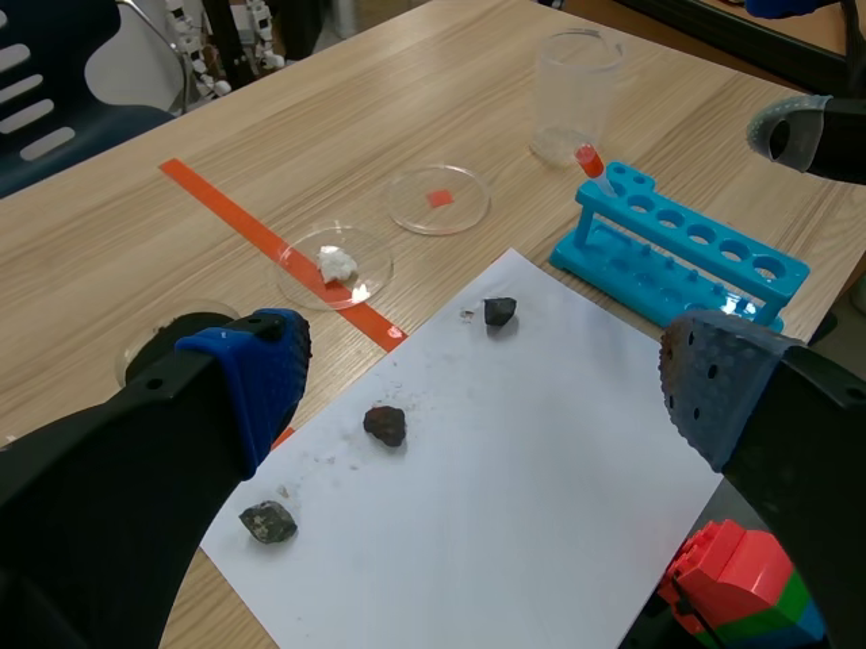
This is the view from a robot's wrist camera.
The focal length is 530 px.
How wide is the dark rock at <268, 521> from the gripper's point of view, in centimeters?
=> Looks like 2.7 centimeters.
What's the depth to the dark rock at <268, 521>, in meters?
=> It's about 0.281 meters away.
